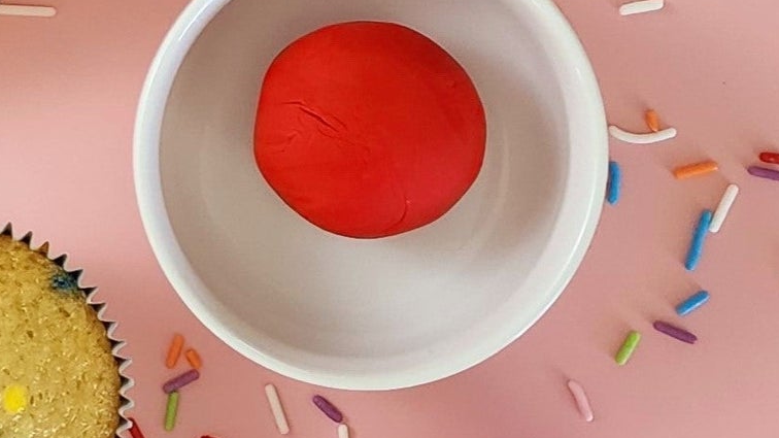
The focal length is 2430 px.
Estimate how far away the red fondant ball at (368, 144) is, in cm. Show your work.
Edge pixels: (253, 131), (486, 131)
Physical span ≈ 3.4 cm
Span in pixels = 486 - 253 = 233 px
Distance = focal length * physical span / span in pixels = 2430 * 3.4 / 233 = 35.5 cm
